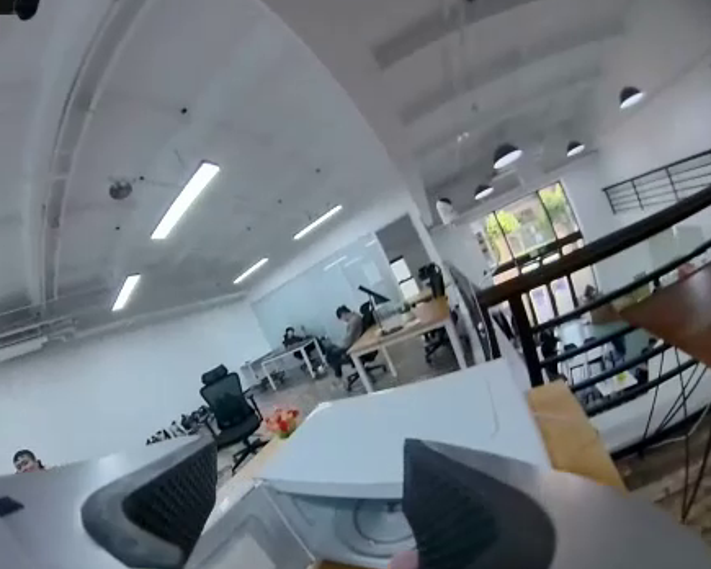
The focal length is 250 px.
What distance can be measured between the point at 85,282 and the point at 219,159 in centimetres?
313.3

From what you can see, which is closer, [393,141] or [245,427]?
[393,141]

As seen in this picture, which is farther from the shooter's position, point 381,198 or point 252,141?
point 381,198

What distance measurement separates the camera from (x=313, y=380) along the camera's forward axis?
4416 mm

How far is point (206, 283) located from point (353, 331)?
13.476 feet

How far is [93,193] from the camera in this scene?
180.3cm

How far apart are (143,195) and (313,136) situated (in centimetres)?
239.4

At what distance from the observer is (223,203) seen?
3539 millimetres

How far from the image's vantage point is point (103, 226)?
2.25 metres

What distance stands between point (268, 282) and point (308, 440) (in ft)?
19.19

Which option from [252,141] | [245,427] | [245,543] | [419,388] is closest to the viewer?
[245,543]

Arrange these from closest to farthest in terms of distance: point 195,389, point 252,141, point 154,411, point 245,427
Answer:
point 245,427
point 252,141
point 154,411
point 195,389

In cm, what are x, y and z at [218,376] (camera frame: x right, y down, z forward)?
(-159.3, 106.0, 245.5)

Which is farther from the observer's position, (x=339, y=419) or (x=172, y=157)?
(x=172, y=157)

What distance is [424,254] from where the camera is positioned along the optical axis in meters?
5.16

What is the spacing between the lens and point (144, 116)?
1.62 meters

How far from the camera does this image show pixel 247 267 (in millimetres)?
5666

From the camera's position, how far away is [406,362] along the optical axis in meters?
3.50

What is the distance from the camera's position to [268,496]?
31.4 cm

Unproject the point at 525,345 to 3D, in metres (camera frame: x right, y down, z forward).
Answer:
(0.725, 0.232, 0.950)

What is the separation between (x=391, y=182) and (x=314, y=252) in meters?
2.25

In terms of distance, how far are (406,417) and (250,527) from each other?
325 mm

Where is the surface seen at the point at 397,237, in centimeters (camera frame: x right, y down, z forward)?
(89.5, -98.1, 528.3)
